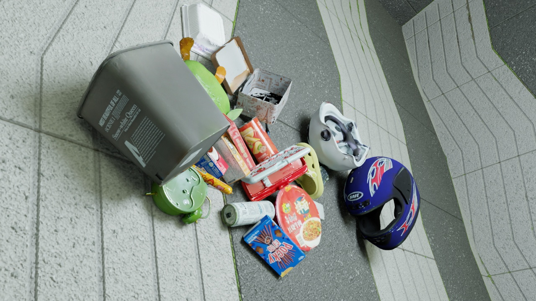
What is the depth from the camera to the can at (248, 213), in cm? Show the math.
Opposite edges: (221, 216), (275, 210)
True size across the view ≈ 13.8 cm
Size in pixels = √((275 − 221)² + (216 − 210)²) = 54 px
Focal length ≈ 380 px
Distance = focal length × true size / size in pixels = 380 × 13.8 / 54 = 97.1 cm
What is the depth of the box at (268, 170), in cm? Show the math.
Opposite edges: (244, 189), (310, 150)
True size across the view ≈ 21.0 cm
Size in pixels = √((310 − 244)² + (189 − 150)²) = 77 px
Distance = focal length × true size / size in pixels = 380 × 21.0 / 77 = 103.6 cm
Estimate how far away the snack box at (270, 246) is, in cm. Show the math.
Opposite edges: (253, 225), (294, 267)
True size across the view ≈ 14.9 cm
Size in pixels = √((294 − 253)² + (267 − 225)²) = 59 px
Distance = focal length × true size / size in pixels = 380 × 14.9 / 59 = 96.0 cm
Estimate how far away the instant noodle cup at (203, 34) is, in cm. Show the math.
Opposite edges: (203, 4), (203, 57)
True size across the view ≈ 16.1 cm
Size in pixels = 57 − 4 = 53 px
Distance = focal length × true size / size in pixels = 380 × 16.1 / 53 = 115.4 cm
